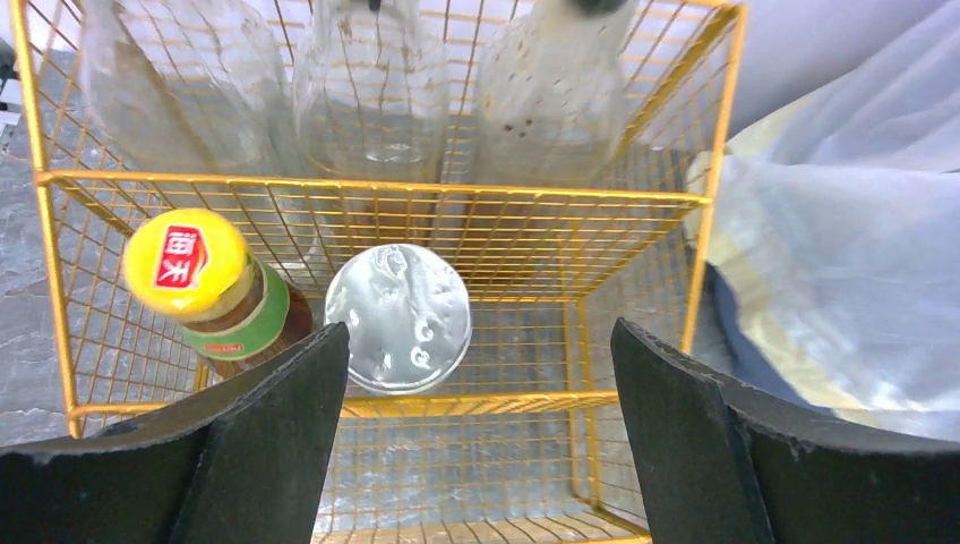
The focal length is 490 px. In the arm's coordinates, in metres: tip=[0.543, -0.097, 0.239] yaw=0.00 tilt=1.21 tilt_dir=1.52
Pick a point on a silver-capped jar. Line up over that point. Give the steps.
Silver-capped jar: at (397, 297)
Spot straight below the gripper: (466, 357)
Offset right in the picture ≈ -0.026 m
Offset up in the picture ≈ 0.023 m
Picture right, in the arm's axes = (cos(yaw), sin(yaw)) = (cos(0.00), sin(0.00)) = (1.000, 0.000)
Picture up, in the arm's axes = (-sin(yaw), cos(yaw)) = (0.000, 1.000)
Move = offset right · picture right + offset up · picture up = -0.026 · (1.000, 0.000) + 0.023 · (0.000, 1.000) = (-0.026, 0.023) m
Goal = tip + move = (0.543, -0.097) + (-0.026, 0.023) = (0.517, -0.074) m
Distance to move = √((-0.026)² + 0.023²) = 0.035 m
Lined up before the move (within 0.02 m)? 0.035 ≥ 0.02, so no
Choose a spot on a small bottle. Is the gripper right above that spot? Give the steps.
Small bottle: at (198, 278)
Spot straight below the gripper: (466, 357)
Offset right in the picture ≈ -0.082 m
Offset up in the picture ≈ 0.014 m
Picture right, in the arm's axes = (cos(yaw), sin(yaw)) = (cos(0.00), sin(0.00)) = (1.000, 0.000)
Picture up, in the arm's axes = (-sin(yaw), cos(yaw)) = (0.000, 1.000)
Move = offset right · picture right + offset up · picture up = -0.082 · (1.000, 0.000) + 0.014 · (0.000, 1.000) = (-0.082, 0.014) m
Goal = tip + move = (0.543, -0.097) + (-0.082, 0.014) = (0.461, -0.083) m
Distance to move = √((-0.082)² + 0.014²) = 0.083 m
Lined up (within 0.02 m)? 0.083 ≥ 0.02, so no
